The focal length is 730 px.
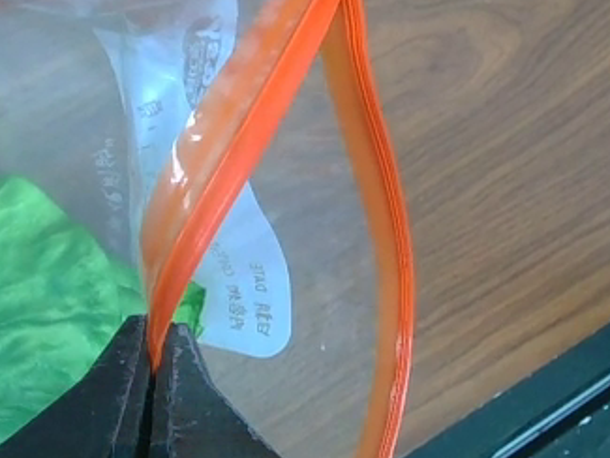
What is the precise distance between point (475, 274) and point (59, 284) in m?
0.239

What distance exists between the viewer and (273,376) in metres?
0.344

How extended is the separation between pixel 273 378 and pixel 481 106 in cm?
18.0

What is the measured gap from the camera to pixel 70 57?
1.007 ft

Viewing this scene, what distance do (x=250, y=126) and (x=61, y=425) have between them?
0.204 feet

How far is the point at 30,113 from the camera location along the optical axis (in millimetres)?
296

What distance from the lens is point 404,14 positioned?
1.246 feet

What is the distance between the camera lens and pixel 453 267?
390 mm

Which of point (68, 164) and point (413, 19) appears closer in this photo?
point (68, 164)

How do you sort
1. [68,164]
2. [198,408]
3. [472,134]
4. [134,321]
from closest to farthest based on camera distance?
[198,408], [134,321], [68,164], [472,134]

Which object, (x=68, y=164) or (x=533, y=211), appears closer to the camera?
(x=68, y=164)

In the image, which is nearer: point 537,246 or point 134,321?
point 134,321

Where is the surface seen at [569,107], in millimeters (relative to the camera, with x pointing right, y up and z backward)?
(145, 67, -427)

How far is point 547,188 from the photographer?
41.8 cm

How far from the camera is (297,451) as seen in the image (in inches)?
13.76

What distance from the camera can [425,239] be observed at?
1.256 ft

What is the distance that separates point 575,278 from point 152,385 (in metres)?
0.360

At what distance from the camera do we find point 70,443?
82mm

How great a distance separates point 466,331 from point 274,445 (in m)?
0.118

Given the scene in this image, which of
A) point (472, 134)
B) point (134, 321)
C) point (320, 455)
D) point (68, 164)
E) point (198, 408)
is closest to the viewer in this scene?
point (198, 408)

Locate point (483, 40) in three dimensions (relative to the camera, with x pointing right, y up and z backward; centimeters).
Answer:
(9.3, 10.0, -40.1)

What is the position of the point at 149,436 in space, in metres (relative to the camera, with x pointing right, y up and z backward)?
(-0.020, -0.026, -0.091)

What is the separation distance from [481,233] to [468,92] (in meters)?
0.074
